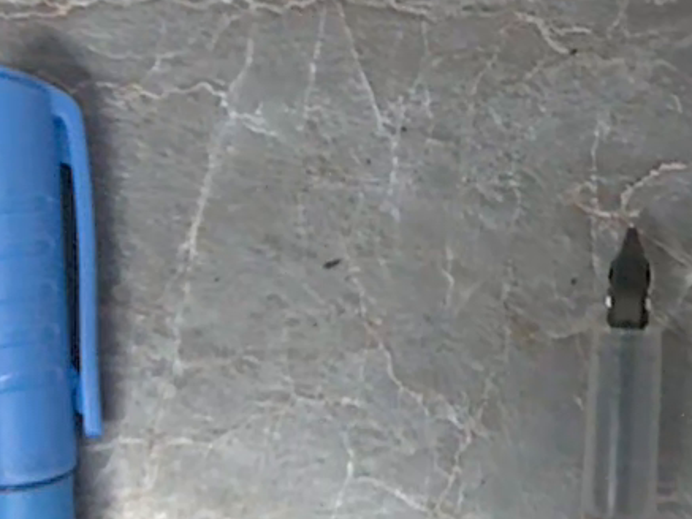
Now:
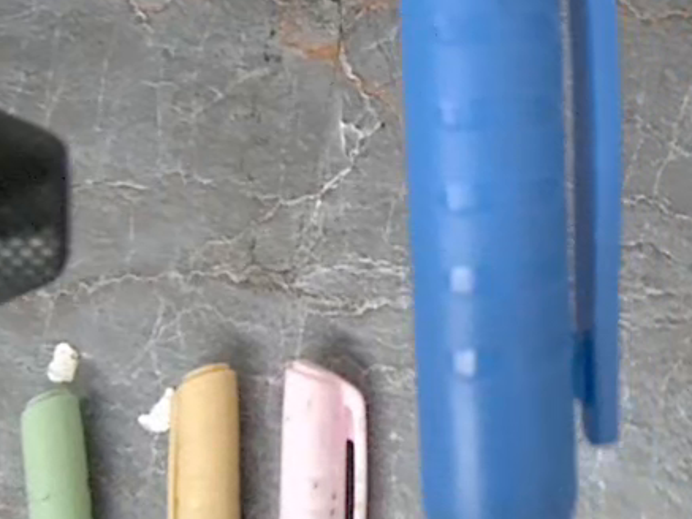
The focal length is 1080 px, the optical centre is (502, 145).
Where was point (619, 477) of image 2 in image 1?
[418, 203]
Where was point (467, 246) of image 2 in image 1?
moved
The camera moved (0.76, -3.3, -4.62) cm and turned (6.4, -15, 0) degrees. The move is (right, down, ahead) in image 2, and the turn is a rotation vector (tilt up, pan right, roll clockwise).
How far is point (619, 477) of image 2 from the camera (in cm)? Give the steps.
In image 1: (418, 203)
Lens distortion: small, but non-square pixels can throw off triangulation
Estimated depth ≈ 20.7 cm
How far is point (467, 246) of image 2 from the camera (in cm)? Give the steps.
In image 1: it moved, so can't triangulate
Estimated depth ≈ 7.9 cm
